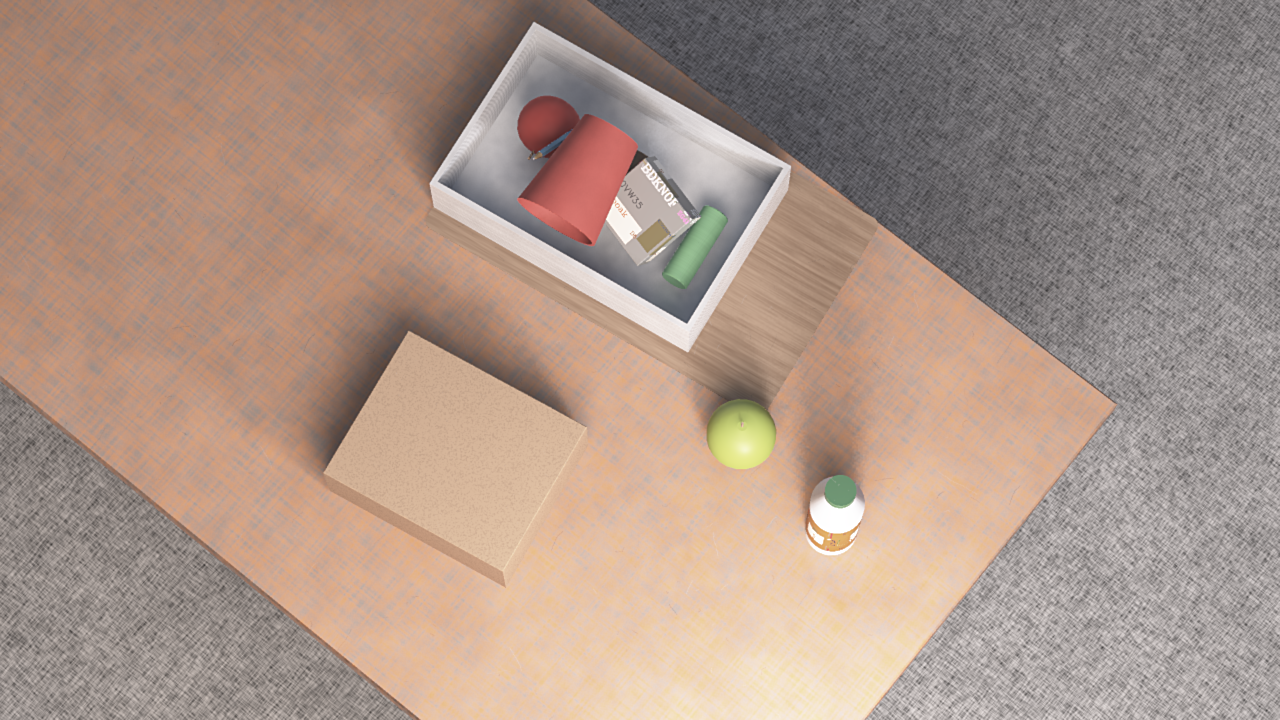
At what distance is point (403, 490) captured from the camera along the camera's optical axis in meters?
3.300

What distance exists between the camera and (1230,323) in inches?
159.68

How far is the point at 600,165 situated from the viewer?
3330 millimetres

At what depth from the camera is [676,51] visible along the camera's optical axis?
4148 mm

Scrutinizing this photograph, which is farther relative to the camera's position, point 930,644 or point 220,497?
point 930,644

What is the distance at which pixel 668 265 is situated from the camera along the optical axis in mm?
3413

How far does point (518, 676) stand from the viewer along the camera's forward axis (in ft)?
10.920

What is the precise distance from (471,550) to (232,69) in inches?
23.12

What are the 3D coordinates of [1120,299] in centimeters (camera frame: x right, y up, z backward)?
(57.4, 7.2, -406.4)

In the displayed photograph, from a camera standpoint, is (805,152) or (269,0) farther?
(805,152)

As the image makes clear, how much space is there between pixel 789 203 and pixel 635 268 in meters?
0.172

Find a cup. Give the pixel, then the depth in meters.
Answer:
[581,180], 3.322 meters

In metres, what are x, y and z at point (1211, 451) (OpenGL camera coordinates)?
(0.674, -0.108, -4.013)

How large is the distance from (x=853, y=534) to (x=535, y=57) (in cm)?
60.5

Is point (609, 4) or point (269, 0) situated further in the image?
point (609, 4)

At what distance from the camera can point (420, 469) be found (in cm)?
330.5

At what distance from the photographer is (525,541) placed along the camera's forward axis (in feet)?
10.885

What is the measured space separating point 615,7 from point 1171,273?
74.8 cm
